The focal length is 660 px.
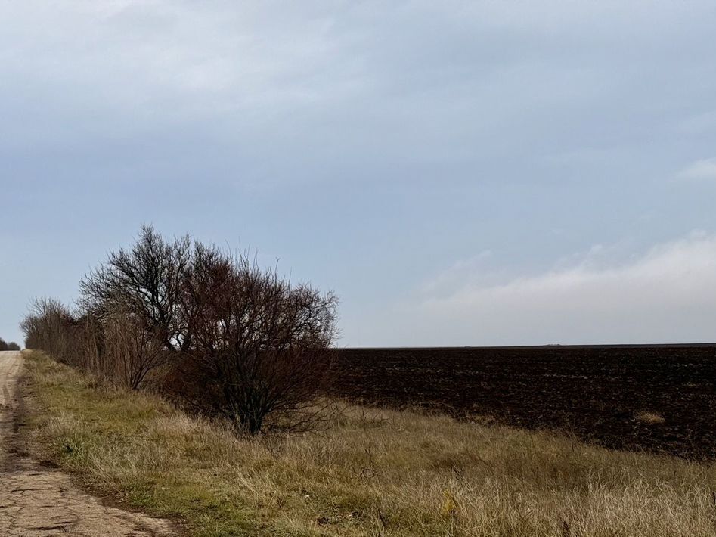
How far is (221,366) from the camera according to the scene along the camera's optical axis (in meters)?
16.4

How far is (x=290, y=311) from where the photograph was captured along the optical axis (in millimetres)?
16380

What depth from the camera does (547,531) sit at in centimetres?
672

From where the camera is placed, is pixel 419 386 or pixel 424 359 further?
pixel 424 359

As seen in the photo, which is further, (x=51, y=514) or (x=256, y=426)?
(x=256, y=426)

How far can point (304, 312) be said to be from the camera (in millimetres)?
16764

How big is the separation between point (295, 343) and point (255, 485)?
26.1 feet

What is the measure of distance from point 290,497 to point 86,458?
431 cm

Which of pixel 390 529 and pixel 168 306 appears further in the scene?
pixel 168 306

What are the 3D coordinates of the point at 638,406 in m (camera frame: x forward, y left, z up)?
(28.91, -12.03, -5.94)

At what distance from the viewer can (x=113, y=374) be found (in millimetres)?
25744

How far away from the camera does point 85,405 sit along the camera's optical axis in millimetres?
19148

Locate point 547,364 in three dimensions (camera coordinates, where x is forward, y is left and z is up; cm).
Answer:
(5970, -1680, -854)

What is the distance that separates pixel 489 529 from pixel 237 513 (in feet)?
9.16

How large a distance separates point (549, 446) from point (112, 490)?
43.2ft

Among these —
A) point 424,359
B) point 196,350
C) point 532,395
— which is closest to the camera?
point 196,350

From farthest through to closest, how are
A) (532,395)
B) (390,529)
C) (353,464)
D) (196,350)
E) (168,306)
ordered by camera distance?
(532,395) > (168,306) > (196,350) > (353,464) > (390,529)

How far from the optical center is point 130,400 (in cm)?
1998

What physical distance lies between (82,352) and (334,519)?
3183 cm

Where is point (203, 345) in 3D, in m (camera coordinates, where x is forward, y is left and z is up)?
(16.22, 3.79, -1.89)

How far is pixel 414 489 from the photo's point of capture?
8.58 meters

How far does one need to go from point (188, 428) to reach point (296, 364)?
12.6 ft

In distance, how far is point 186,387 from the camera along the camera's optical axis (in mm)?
17792
